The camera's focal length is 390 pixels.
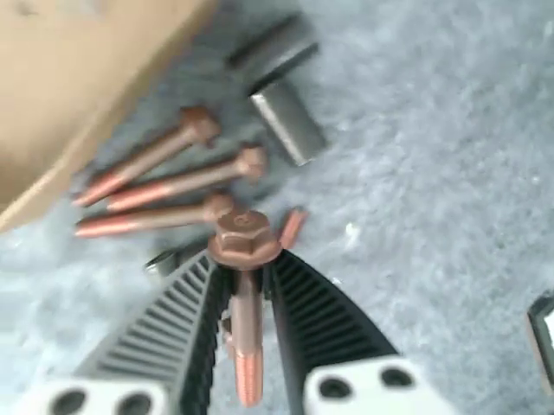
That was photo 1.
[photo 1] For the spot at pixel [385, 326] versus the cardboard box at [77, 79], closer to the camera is the cardboard box at [77, 79].
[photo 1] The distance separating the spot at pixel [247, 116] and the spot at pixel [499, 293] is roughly 5.7 inches.
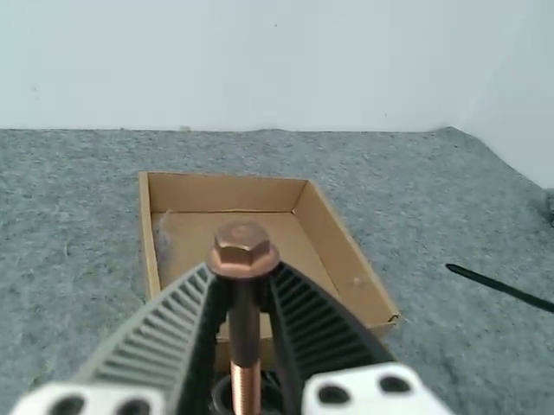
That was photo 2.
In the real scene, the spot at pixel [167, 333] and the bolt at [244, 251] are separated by 1.2 inches, point to point.
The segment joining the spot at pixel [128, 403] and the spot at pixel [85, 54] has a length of 20.7 inches.
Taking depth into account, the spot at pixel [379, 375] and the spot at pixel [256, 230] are 2.2 inches apart.
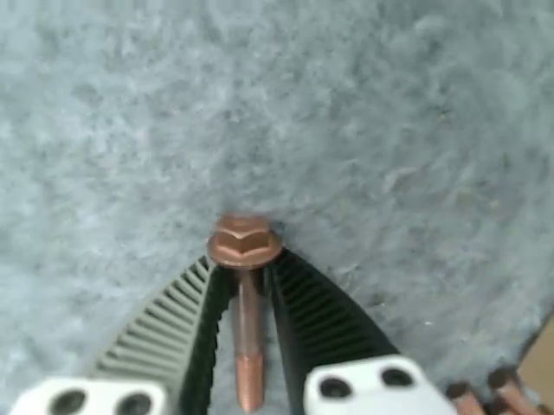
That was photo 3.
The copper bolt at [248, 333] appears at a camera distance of 4.8 inches.
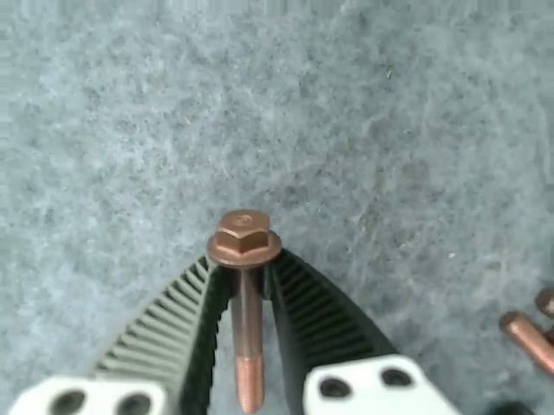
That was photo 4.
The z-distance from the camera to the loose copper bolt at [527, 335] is 5.7 inches.
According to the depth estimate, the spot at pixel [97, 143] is 5.5 inches from the camera.
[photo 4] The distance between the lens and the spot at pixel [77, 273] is 5.7 inches.
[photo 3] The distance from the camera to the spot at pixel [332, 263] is 5.1 inches.
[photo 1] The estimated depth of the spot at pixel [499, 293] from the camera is 7.4 inches.
